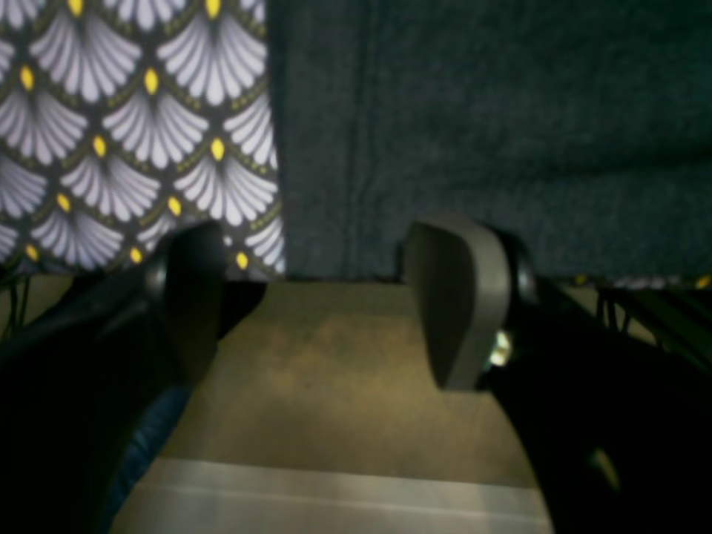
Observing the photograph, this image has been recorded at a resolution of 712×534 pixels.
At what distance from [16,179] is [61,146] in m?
0.02

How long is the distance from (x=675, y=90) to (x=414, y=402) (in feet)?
3.46

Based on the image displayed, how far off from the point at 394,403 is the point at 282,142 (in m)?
1.06

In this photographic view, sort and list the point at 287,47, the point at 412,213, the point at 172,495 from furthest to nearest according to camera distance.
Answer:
the point at 172,495 → the point at 412,213 → the point at 287,47

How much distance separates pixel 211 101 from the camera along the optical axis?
0.12 m

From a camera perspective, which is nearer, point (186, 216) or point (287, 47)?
point (287, 47)

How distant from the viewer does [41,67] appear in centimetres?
11.5

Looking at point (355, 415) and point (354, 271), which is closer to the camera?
point (354, 271)

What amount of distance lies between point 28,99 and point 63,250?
5.1cm

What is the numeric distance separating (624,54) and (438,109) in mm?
51

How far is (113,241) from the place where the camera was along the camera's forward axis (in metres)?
0.14

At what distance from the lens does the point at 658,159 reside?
12.7 cm

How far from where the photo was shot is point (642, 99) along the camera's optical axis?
12.0 cm

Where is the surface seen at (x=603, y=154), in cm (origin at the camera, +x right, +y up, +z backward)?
(7.4, 3.4, -12.6)

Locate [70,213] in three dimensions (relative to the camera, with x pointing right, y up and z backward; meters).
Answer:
(-0.101, 0.019, -0.135)

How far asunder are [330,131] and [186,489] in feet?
3.72

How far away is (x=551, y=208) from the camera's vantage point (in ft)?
0.44

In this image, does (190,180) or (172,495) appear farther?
(172,495)

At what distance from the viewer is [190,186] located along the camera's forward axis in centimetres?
13.1

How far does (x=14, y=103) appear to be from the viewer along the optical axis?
0.390 ft

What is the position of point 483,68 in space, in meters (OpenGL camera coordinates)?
(0.036, 0.056, -0.117)

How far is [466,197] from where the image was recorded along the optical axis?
133mm

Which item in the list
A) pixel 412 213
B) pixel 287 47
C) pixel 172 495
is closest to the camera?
pixel 287 47
